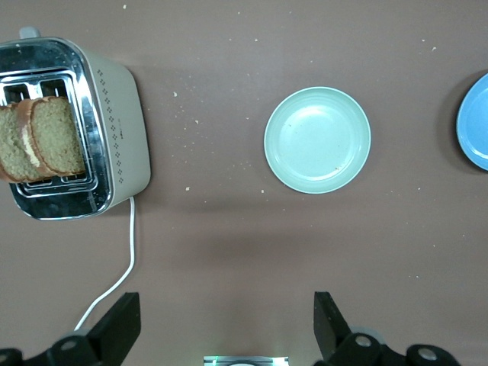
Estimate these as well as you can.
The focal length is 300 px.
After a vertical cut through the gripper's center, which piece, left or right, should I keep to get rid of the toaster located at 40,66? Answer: Right.
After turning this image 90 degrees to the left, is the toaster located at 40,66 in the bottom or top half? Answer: Bottom.
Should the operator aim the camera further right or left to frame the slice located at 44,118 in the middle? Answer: Left.
